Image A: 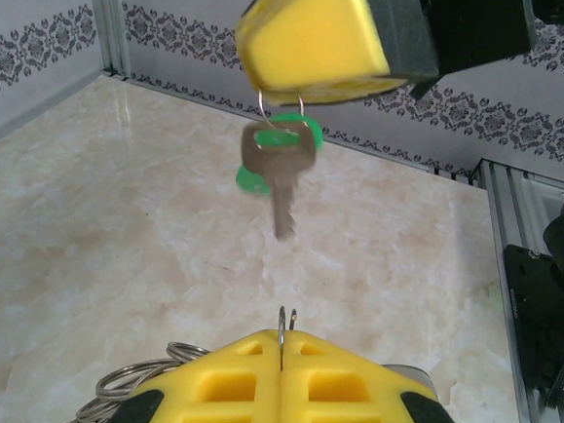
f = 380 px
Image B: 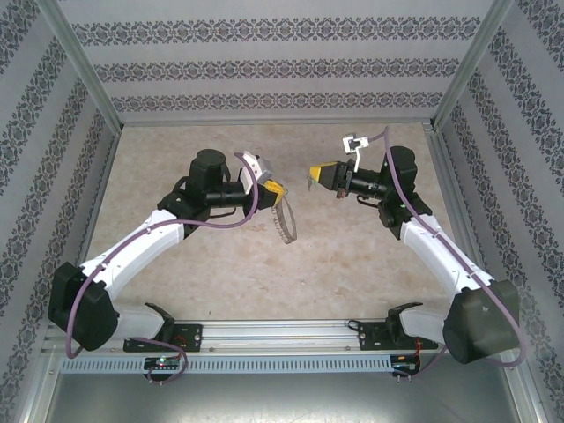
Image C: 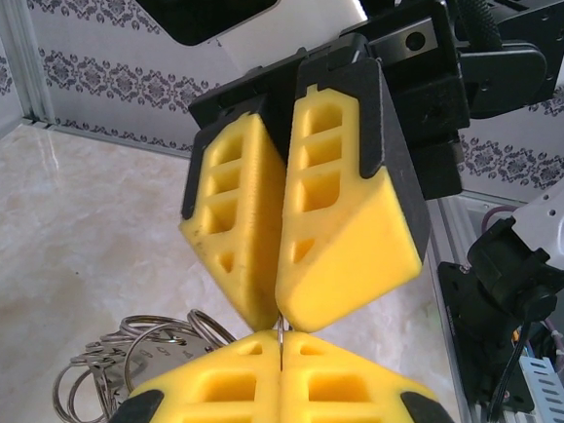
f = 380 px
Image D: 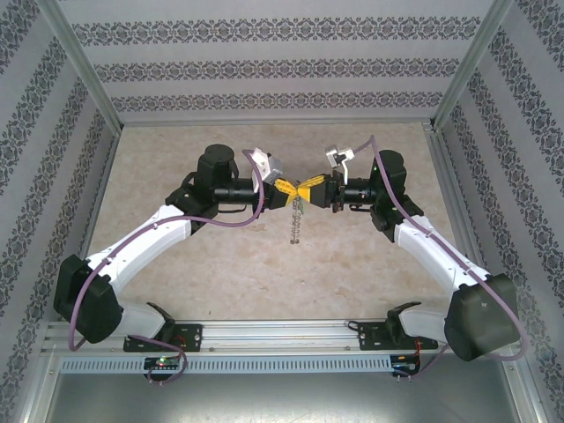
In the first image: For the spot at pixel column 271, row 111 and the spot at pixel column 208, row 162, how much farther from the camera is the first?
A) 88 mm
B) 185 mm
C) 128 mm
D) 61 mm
B
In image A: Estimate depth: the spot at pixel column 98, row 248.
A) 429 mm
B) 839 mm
A
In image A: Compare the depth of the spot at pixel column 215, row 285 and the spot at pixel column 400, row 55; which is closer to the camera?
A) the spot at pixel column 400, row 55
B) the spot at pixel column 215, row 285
A
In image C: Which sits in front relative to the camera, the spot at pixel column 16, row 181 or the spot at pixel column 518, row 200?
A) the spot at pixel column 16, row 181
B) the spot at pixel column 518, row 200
A
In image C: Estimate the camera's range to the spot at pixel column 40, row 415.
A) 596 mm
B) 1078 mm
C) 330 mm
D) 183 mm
C
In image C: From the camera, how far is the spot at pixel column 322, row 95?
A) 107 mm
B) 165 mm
A
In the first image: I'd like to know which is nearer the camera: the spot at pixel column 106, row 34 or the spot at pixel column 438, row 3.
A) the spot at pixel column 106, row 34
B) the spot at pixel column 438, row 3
B
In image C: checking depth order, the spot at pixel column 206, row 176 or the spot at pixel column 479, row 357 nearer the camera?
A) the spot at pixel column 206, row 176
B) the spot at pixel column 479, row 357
A
